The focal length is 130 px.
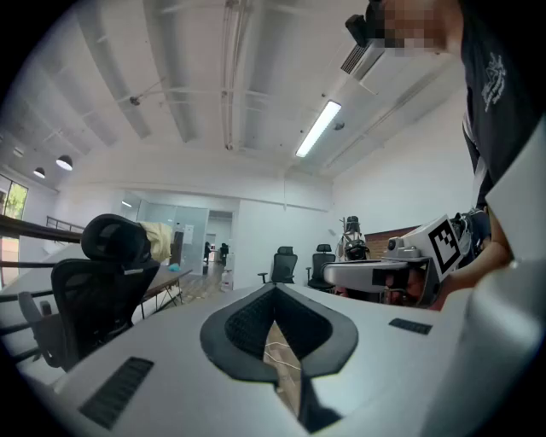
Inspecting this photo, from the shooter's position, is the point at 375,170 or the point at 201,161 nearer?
the point at 375,170

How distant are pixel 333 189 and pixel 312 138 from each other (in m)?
1.98

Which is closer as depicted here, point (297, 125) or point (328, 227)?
point (297, 125)

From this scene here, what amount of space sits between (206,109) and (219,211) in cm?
314.6

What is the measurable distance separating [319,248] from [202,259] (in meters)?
3.77

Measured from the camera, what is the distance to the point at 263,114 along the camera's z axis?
2051 mm

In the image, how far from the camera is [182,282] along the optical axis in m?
2.79

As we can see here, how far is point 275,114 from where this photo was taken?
204.2cm

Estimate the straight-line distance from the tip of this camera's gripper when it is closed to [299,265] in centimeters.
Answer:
303.2

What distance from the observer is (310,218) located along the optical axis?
10.539ft

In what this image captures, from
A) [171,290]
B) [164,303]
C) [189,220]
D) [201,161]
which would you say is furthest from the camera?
[189,220]

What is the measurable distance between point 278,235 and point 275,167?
1770 mm

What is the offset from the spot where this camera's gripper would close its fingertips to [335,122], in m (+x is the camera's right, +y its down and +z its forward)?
(0.953, -1.555, 1.485)

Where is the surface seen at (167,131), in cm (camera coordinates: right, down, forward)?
(-272.5, -229.1, 236.5)

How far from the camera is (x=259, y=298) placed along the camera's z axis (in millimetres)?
86

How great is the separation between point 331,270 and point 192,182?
134.13 inches

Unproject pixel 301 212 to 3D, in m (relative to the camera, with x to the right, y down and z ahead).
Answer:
(0.710, -0.191, 3.194)

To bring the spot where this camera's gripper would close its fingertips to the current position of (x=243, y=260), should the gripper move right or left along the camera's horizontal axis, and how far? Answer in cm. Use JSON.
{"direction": "left", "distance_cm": 65.5}

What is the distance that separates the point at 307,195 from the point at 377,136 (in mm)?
2108

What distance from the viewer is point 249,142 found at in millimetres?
2794

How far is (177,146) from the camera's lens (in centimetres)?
275.0

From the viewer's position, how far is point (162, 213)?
3.87m

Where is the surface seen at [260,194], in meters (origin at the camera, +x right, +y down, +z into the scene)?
(-0.304, -0.610, 3.027)

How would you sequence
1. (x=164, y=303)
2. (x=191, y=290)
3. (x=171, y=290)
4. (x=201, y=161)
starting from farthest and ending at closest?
(x=201, y=161), (x=191, y=290), (x=171, y=290), (x=164, y=303)

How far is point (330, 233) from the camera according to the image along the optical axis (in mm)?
3248

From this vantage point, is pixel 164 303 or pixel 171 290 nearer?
pixel 164 303

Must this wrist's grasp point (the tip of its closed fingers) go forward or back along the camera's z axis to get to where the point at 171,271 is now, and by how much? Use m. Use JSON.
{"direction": "forward", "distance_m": 1.113}
